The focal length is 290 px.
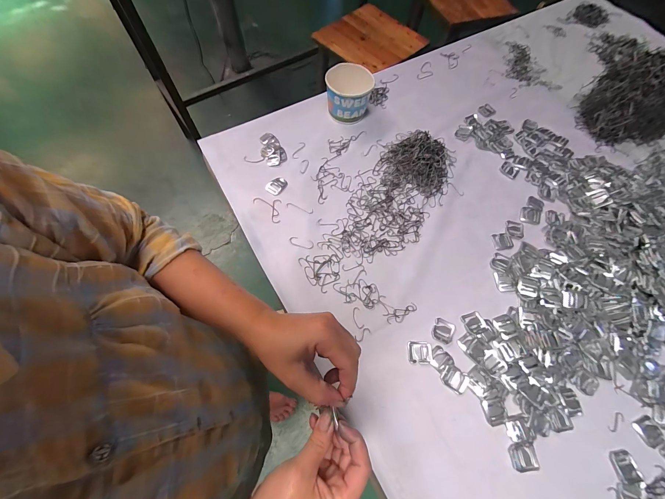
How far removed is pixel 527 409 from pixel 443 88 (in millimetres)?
646

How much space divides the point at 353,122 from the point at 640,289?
0.567 metres

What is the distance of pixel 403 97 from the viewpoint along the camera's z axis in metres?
0.647

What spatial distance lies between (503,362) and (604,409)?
0.490 ft

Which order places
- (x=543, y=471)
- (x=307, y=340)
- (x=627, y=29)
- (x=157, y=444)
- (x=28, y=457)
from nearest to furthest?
1. (x=28, y=457)
2. (x=157, y=444)
3. (x=307, y=340)
4. (x=543, y=471)
5. (x=627, y=29)

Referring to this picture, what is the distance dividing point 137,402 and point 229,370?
0.169 metres

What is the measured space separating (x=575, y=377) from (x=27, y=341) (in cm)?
60.0

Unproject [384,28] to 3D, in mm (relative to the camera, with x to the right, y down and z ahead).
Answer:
(182, -769, 999)

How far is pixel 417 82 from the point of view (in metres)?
0.670

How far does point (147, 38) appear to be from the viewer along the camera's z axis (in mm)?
919

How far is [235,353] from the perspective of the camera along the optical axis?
15.92 inches

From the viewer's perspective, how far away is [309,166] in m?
0.558

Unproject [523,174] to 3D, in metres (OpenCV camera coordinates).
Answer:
(0.376, -0.148, 0.565)

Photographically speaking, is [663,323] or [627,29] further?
[627,29]

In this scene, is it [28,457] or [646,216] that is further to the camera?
[646,216]

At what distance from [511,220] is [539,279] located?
11.5cm

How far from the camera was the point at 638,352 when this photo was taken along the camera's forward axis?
0.431 meters

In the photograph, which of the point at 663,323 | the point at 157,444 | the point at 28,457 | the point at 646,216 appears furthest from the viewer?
the point at 646,216

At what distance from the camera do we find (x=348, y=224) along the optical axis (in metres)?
0.510

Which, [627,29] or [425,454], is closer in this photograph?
[425,454]

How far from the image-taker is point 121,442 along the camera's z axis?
0.600 ft

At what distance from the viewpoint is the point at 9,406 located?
0.147 m

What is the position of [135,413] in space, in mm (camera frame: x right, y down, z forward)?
(-136, 114, 199)
